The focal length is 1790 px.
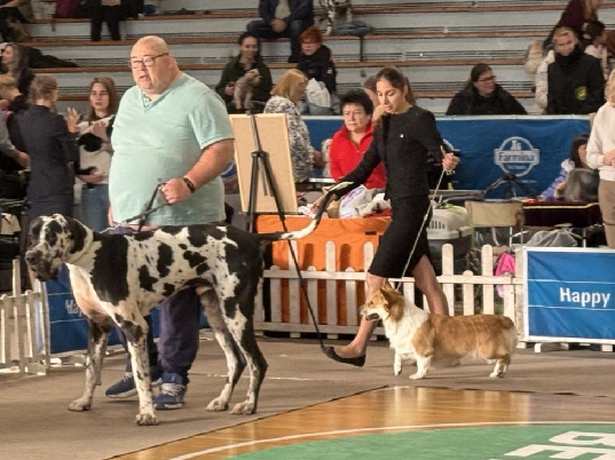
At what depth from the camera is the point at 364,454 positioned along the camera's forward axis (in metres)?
8.03

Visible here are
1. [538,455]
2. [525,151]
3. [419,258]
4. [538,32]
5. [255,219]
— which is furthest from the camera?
[538,32]

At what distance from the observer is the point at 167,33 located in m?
23.1

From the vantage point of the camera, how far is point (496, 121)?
16.3 meters

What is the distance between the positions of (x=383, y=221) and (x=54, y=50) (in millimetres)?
11690

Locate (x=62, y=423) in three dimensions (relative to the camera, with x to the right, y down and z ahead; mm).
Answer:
(-1217, 963, 8929)

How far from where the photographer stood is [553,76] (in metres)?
16.8

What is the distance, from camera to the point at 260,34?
70.1ft

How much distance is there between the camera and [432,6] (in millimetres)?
22004

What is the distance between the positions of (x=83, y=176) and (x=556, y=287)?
377cm

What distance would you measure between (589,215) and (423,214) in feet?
8.79

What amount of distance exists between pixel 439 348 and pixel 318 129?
6.97 m

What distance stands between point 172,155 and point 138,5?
1419 centimetres

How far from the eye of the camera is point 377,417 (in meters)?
9.01

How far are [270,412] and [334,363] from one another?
6.10 feet

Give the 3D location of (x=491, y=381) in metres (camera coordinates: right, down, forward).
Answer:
(1.04, 0.86, 10.12)

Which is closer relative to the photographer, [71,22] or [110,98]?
[110,98]

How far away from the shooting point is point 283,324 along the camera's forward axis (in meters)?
12.3

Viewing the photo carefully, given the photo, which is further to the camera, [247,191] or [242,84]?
[242,84]

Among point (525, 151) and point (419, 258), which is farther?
point (525, 151)

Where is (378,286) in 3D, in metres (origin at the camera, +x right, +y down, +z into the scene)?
(0.42, 0.33, 10.49)

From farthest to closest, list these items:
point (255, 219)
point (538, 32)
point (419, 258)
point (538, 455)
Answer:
point (538, 32), point (255, 219), point (419, 258), point (538, 455)

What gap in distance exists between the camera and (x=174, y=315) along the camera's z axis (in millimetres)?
9251
